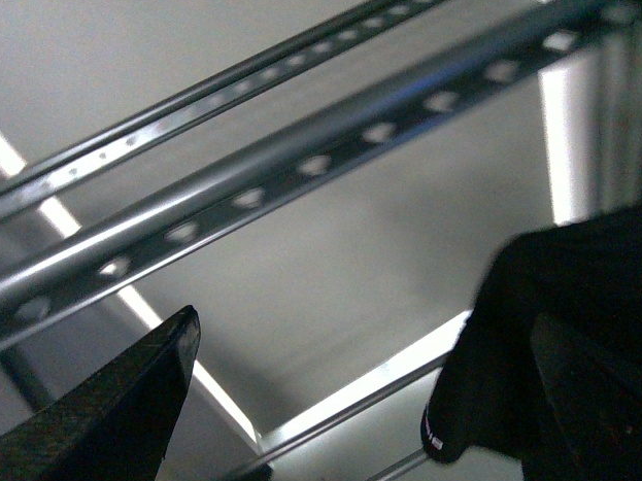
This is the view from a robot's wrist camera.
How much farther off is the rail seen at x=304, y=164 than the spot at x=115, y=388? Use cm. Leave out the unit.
24.0
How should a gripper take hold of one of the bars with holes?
Close the fingers across its narrow width.
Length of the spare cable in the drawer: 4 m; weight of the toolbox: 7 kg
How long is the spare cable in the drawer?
4 m
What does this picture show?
It shows a blurry, tilted close-up of dark metal bars with rows of holes in front of a plain grey surface, with black shapes at the lower edges.
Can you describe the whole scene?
Dark bars with evenly spaced holes run diagonally across the upper part of the view, in front of smooth grey panels with bright strips along some edges. A dark, soft-looking shape comes in from the right, and black gripper fingers show at the lower left and lower right. The image is tilted, dim and blurred.
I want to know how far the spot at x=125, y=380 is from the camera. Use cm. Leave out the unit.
7.1
